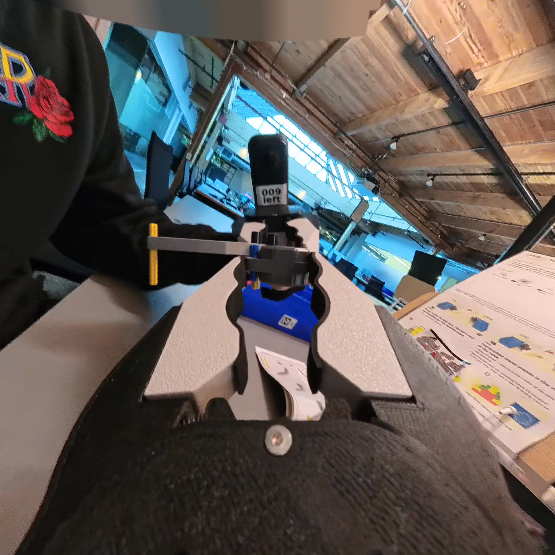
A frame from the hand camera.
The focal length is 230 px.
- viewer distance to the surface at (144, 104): 178.0 inches
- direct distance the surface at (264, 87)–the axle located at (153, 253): 217.3 inches
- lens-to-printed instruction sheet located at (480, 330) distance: 17.6 inches
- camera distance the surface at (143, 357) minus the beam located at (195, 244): -3.0 inches
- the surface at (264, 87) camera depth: 172.1 inches
